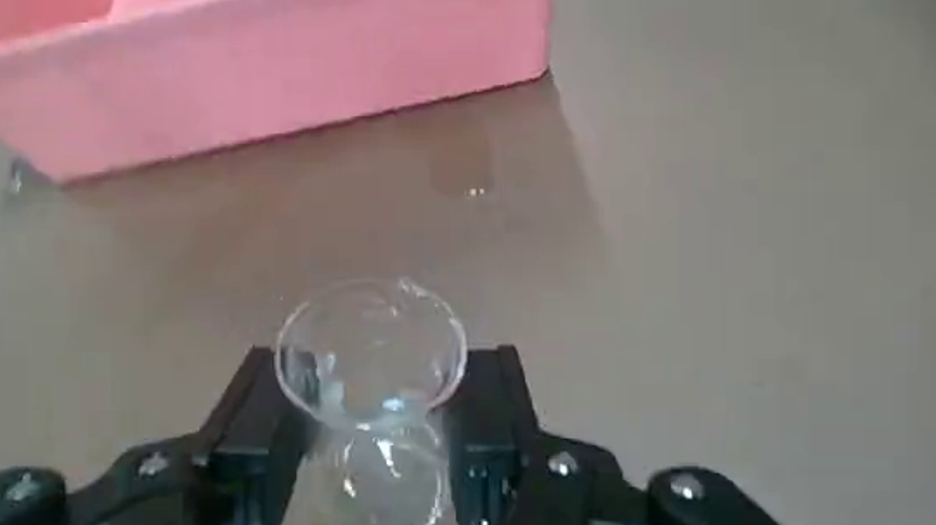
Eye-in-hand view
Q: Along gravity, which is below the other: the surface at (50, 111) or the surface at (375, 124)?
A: surface at (375, 124)
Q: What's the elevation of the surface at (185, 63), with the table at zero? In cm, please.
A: 7.1
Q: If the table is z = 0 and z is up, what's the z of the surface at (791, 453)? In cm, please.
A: 0.0
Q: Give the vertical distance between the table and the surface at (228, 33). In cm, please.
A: 8.3
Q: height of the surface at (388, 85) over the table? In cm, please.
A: 2.5
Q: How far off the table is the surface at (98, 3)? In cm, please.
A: 1.6
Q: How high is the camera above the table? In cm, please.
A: 26.0
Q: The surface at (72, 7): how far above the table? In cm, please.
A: 3.5
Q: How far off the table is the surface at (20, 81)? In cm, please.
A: 8.3
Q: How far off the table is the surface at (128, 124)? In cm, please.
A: 3.8
